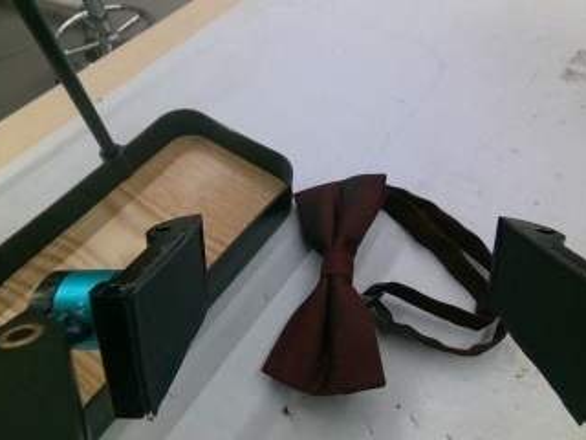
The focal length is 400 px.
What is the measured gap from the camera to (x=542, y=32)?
13.47 inches

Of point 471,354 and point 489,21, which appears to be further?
point 489,21

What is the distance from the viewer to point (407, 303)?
211mm

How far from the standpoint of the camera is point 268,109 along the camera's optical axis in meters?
0.30

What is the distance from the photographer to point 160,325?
7.6 cm

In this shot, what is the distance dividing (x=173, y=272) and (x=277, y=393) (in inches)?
5.19

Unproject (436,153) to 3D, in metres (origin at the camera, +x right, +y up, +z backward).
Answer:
(0.099, 0.046, -0.268)

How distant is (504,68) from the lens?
316 mm

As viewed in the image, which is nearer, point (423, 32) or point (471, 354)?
point (471, 354)

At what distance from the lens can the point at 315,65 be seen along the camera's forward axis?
1.058 ft

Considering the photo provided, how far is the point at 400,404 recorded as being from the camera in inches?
7.28

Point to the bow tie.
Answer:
[337, 275]

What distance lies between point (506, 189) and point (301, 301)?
0.15m

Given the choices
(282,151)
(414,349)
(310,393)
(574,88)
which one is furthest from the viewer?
(574,88)

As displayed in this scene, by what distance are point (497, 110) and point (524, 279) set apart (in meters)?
0.25

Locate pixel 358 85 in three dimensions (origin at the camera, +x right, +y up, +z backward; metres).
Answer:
(0.051, 0.105, -0.308)

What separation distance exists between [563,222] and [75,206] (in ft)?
0.95

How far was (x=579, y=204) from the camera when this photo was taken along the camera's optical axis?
0.795ft
